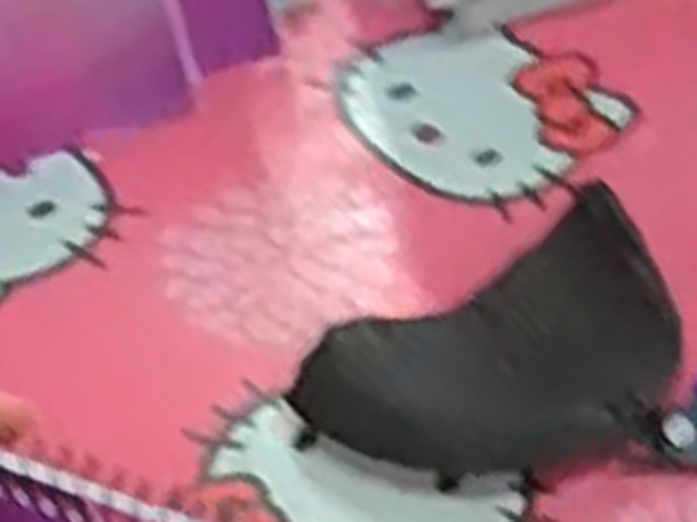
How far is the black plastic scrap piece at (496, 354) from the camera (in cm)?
43.4
